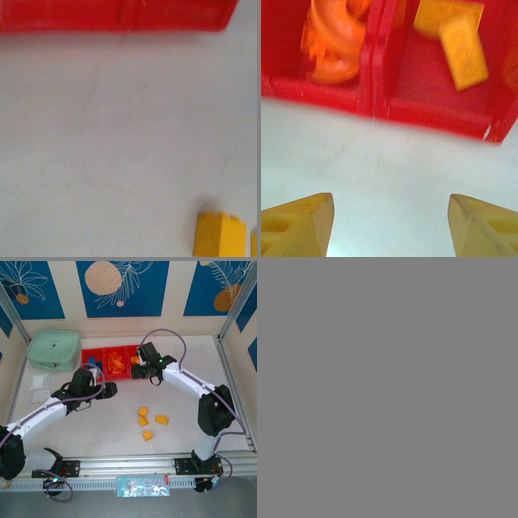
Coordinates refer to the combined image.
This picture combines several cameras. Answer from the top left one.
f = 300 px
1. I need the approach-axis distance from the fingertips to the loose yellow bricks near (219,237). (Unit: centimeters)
~12.5 centimeters
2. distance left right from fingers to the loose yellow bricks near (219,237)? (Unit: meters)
0.079 meters right
